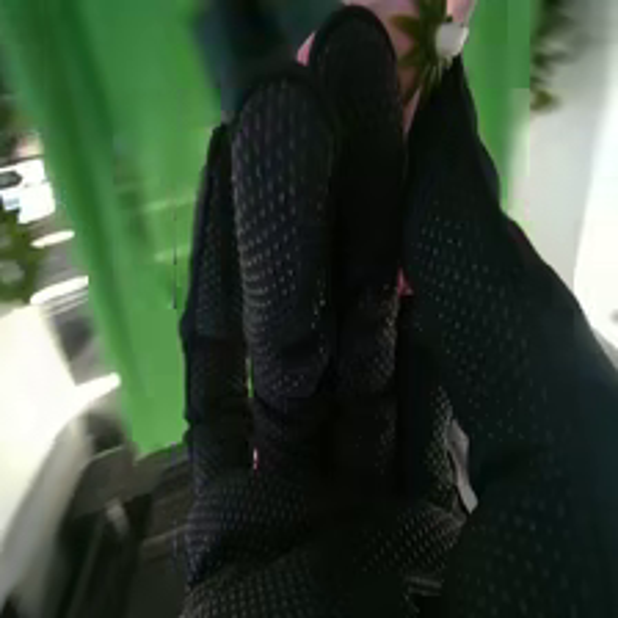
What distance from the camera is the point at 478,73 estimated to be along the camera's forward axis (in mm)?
1122

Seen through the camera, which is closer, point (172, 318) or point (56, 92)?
point (56, 92)

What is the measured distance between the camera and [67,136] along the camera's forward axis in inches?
42.64

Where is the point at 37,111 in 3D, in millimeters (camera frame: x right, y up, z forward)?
(-907, 363, 1021)

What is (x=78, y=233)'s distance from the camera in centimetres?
116.2

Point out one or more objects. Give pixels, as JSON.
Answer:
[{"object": "pink flower", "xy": [464, 12]}]

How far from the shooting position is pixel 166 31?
1.077m

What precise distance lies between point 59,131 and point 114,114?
17.3 cm

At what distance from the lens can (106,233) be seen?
1189mm

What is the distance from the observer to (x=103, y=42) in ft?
3.474

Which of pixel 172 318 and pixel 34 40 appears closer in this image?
pixel 34 40

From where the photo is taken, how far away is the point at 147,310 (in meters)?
1.289

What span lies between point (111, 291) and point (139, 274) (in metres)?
0.112

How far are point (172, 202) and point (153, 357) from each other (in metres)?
0.395

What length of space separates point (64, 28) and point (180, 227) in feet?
1.660

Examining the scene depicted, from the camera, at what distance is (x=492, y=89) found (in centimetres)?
112.2

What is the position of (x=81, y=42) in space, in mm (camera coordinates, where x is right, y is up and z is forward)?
(-794, 512, 1063)
